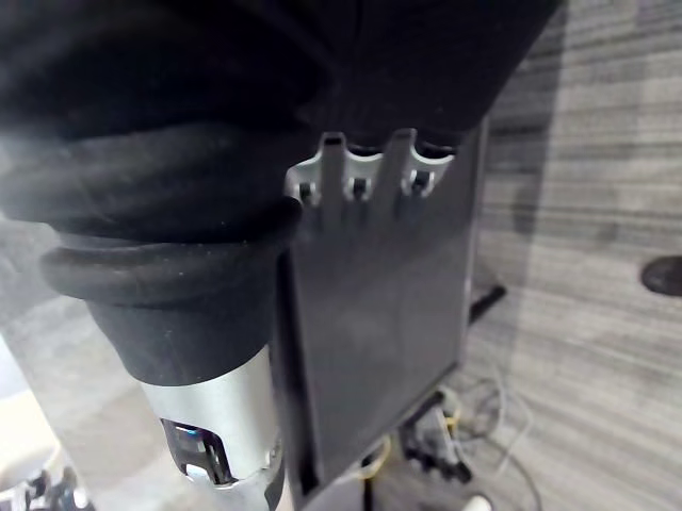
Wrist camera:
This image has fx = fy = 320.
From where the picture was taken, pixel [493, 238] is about 69.8 cm away.
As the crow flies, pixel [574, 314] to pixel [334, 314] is 55.2 cm.
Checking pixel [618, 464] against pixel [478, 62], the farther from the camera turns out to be pixel [618, 464].
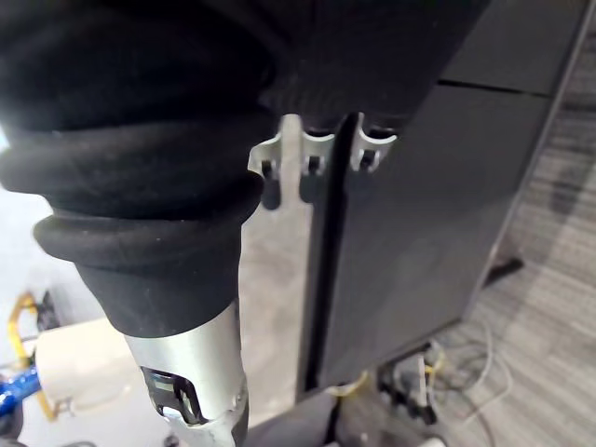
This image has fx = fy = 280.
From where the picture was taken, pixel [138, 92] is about 3.9 cm away.
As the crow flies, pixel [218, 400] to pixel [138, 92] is 6.9 cm.
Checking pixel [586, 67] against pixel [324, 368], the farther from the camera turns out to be pixel [586, 67].
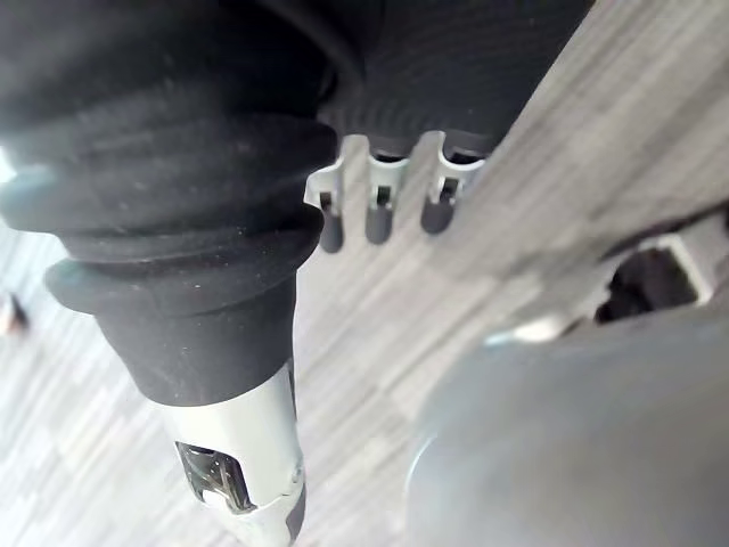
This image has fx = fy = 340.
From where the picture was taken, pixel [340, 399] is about 61.4 cm away.
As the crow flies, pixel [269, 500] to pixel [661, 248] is 55.8 cm.
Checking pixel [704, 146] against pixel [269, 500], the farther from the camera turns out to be pixel [704, 146].
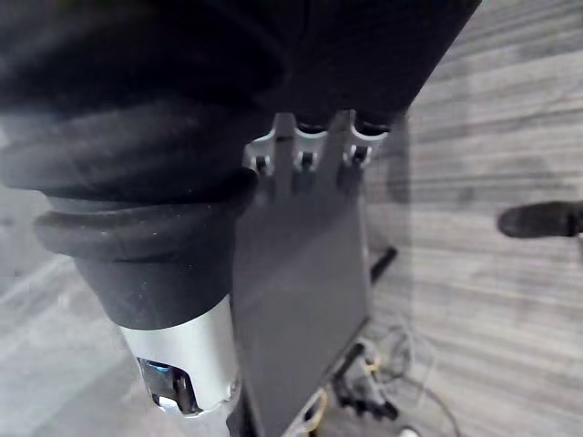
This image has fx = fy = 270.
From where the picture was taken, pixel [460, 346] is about 72.6 cm away.
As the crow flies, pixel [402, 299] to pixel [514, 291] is 26.0 cm.
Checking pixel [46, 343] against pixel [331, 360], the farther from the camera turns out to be pixel [331, 360].
